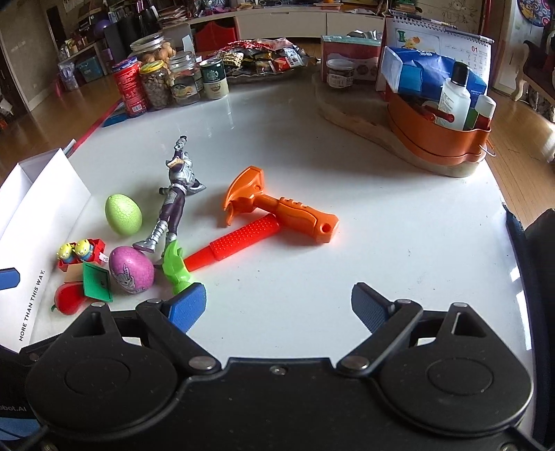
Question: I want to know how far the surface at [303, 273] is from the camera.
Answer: about 27.2 cm

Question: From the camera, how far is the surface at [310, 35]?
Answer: about 159.4 cm

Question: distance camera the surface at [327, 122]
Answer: about 43.8 cm

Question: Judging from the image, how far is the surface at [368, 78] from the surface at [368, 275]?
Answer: about 41.4 cm

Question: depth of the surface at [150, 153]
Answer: about 43.5 cm

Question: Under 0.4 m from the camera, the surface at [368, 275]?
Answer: yes

